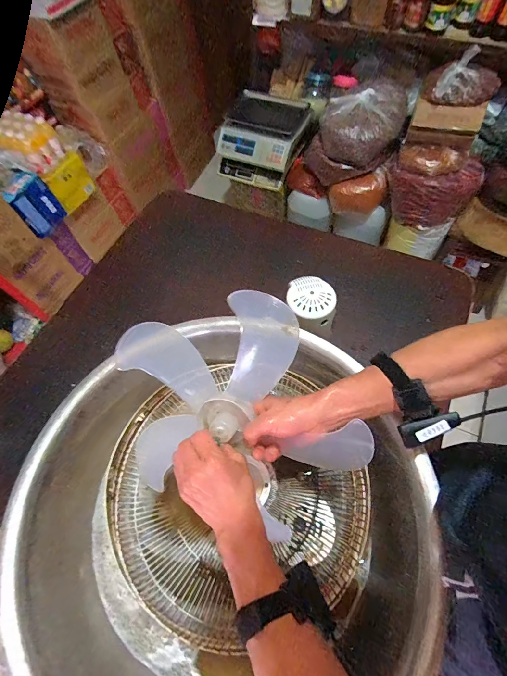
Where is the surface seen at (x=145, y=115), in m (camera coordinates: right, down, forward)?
(-0.503, -1.037, 1.530)

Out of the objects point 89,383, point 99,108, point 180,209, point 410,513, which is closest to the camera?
point 410,513

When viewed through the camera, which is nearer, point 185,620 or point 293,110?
point 185,620

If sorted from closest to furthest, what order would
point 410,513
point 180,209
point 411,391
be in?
point 411,391 < point 410,513 < point 180,209

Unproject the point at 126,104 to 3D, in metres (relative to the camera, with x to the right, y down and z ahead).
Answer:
(-0.578, -1.063, 1.493)

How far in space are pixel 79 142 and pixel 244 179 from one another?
0.742 metres

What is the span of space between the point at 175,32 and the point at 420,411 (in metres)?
1.785

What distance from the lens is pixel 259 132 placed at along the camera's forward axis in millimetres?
1308

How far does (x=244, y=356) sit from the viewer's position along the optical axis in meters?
0.663

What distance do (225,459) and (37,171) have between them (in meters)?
1.435

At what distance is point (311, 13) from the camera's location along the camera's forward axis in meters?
1.176

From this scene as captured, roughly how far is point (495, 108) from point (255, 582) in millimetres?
1520

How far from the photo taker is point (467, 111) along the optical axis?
1.019 metres

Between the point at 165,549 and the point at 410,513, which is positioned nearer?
the point at 410,513

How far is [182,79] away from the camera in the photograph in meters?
1.559

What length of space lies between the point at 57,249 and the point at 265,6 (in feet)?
4.100

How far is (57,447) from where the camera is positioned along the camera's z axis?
53.5 cm

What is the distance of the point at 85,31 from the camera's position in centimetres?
129.0

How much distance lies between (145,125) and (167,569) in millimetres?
1757

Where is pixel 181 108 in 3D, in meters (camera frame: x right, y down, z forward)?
(-0.373, -1.192, 1.706)

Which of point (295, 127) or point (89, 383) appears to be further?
point (295, 127)

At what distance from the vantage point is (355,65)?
4.096 ft

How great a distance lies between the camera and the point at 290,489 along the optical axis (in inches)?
23.44
